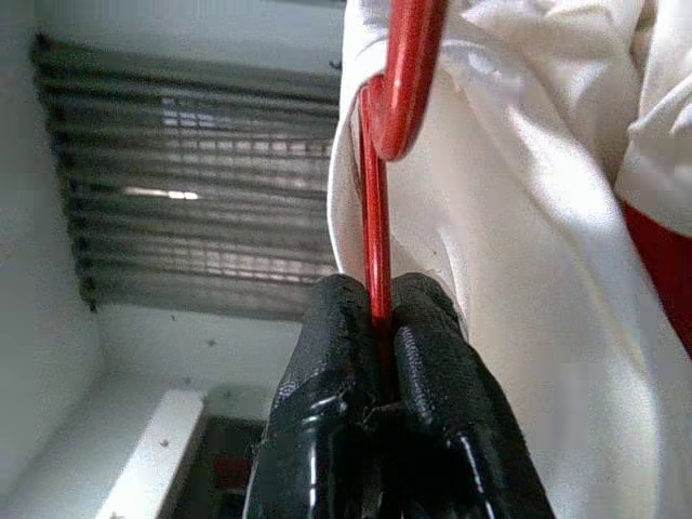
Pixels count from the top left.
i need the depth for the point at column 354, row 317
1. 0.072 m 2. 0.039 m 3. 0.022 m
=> 1. 0.072 m
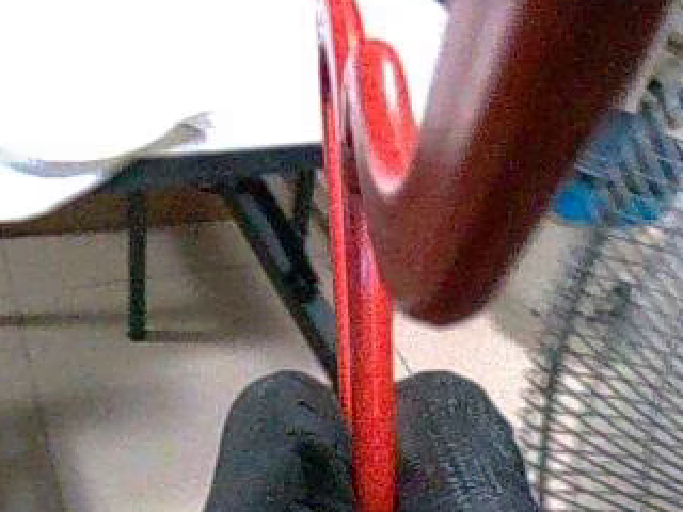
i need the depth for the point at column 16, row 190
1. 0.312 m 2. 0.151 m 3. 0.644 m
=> 1. 0.312 m
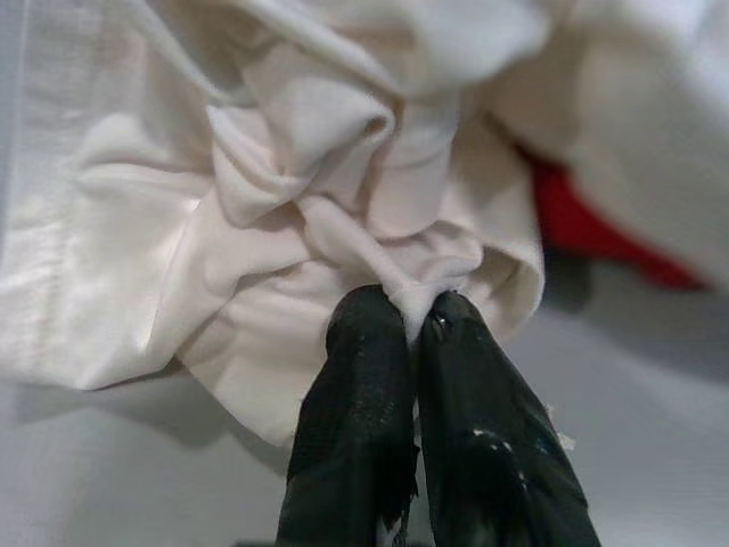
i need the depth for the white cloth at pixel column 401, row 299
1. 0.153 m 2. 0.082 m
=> 2. 0.082 m
